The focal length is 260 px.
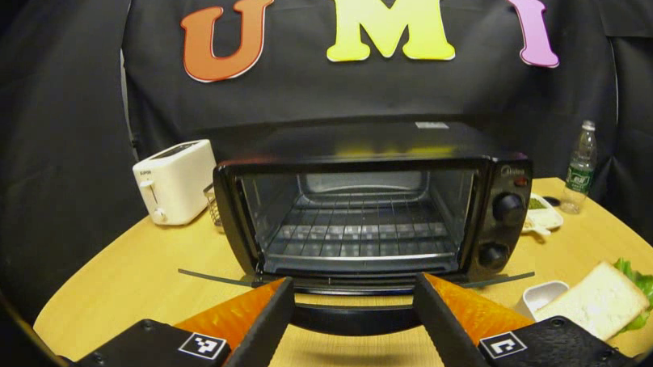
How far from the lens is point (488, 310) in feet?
0.289

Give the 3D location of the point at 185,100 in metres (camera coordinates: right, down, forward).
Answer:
(-0.413, -0.263, 0.628)

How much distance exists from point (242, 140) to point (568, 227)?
76.9 cm

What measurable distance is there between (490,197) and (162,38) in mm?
926

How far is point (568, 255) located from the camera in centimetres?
24.3

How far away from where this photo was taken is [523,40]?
0.446 m

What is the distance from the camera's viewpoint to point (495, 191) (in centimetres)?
19.8

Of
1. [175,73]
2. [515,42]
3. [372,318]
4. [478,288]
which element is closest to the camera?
[372,318]

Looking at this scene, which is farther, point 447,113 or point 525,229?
point 447,113

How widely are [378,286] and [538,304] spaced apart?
0.193 metres

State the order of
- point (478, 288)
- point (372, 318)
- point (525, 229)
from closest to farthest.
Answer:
point (372, 318) < point (478, 288) < point (525, 229)

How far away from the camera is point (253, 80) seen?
593mm

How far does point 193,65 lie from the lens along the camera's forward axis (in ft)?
1.938

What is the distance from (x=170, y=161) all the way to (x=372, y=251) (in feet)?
1.299

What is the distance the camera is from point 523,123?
534 mm

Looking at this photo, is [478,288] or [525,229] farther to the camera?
[525,229]

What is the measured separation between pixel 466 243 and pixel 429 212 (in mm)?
134

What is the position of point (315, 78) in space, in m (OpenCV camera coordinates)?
(-0.032, -0.285, 0.576)

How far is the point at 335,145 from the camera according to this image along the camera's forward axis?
0.273m

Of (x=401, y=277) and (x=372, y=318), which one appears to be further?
(x=401, y=277)

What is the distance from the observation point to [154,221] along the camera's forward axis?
45.4cm

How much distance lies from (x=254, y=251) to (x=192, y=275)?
0.138m

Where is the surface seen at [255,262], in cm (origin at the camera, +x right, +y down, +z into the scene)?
(-8.7, 10.7, 29.1)
